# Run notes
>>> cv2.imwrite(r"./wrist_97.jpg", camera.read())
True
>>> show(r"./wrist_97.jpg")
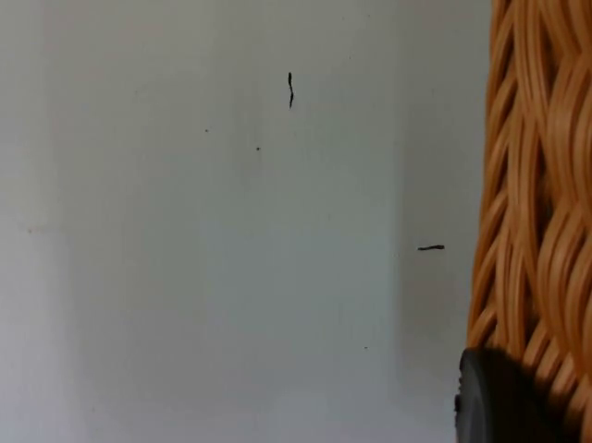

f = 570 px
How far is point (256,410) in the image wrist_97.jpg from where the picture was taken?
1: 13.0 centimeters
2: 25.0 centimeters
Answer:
2
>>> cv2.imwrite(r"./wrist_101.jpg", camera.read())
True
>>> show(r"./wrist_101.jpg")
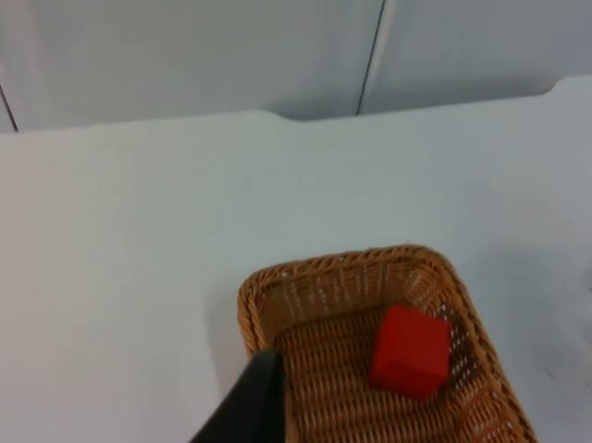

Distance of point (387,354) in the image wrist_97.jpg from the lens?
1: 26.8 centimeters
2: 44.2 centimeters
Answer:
1
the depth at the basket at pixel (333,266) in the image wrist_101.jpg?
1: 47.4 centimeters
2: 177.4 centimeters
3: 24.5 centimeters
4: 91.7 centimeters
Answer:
1
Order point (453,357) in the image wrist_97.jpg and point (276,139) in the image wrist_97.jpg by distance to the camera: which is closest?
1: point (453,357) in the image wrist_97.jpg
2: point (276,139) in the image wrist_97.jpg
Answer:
2
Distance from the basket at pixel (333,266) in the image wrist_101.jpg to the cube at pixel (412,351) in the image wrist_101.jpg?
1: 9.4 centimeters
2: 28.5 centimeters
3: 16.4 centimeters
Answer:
1
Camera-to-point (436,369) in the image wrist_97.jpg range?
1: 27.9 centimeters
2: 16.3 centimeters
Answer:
1
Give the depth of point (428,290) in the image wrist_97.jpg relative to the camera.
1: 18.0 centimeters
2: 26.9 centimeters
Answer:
2
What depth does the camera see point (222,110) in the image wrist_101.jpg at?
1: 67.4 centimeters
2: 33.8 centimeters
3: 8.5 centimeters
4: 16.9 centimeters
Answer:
1
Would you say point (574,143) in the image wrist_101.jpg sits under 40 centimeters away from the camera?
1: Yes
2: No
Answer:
2
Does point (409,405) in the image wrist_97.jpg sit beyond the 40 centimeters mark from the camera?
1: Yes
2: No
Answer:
2
